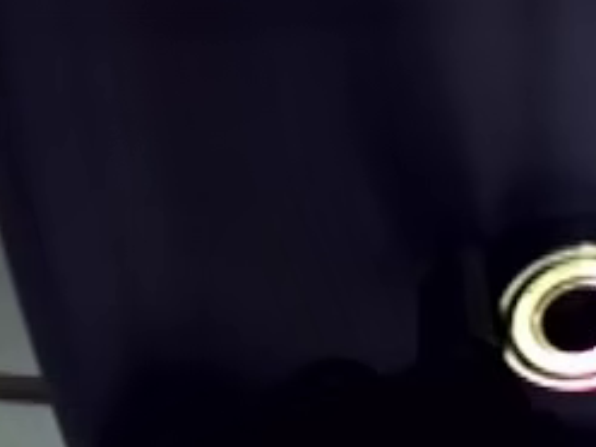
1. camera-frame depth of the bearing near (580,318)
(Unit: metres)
0.176
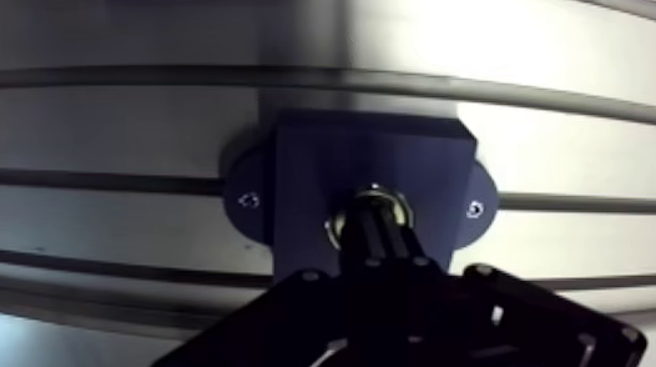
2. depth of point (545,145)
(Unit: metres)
0.200
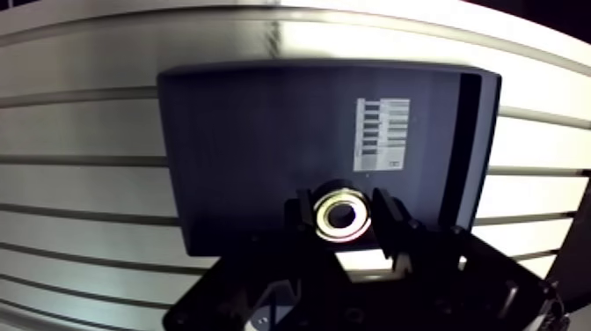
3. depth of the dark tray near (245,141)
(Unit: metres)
0.215
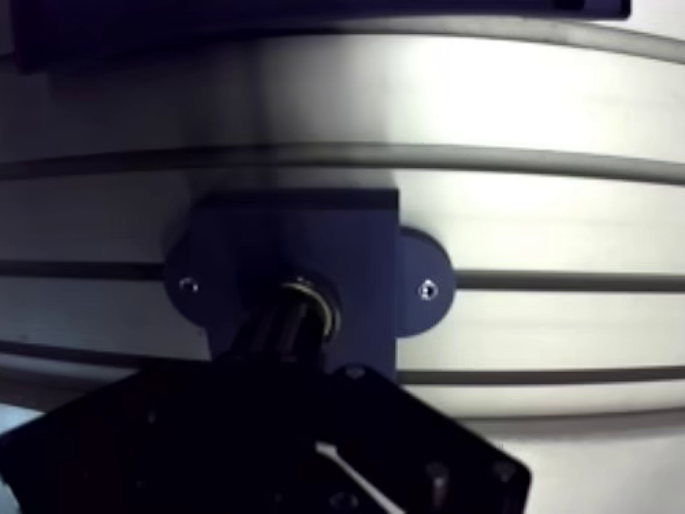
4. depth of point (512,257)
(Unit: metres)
0.201
